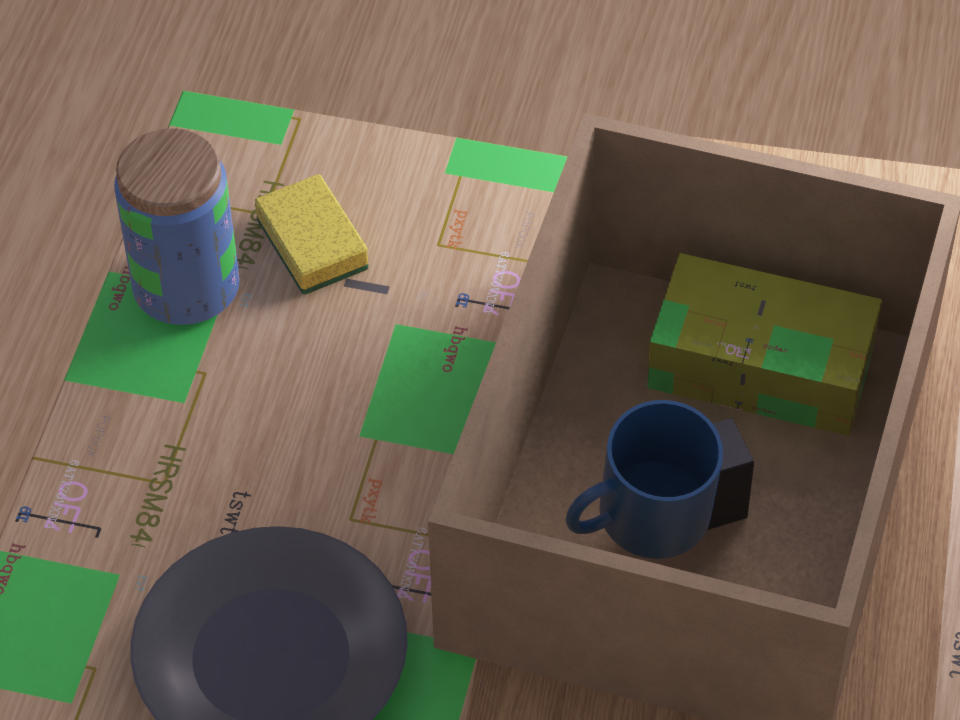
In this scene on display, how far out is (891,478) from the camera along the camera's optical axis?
1992 mm

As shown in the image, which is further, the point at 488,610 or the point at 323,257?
the point at 323,257

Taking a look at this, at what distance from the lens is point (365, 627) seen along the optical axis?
205.1cm

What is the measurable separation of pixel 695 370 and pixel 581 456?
11.2cm

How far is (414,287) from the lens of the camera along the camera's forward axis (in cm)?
225.9

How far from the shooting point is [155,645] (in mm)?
2036

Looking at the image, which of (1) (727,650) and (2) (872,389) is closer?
(1) (727,650)

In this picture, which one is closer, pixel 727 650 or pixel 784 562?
pixel 727 650

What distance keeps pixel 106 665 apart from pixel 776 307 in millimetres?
589

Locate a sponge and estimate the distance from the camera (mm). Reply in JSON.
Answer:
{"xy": [311, 234], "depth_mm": 2258}

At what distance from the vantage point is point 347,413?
2182mm

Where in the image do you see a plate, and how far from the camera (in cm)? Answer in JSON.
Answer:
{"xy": [269, 631], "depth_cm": 205.6}

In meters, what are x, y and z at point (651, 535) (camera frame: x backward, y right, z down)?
(-1.977, 0.124, 0.127)

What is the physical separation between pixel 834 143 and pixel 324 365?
1507mm

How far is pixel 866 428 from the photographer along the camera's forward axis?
2.163 meters

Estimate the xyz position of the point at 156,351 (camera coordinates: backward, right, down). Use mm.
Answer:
(-2222, -262, -7)

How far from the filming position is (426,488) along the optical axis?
2.138 metres

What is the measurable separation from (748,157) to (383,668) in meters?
0.483

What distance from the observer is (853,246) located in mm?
2153
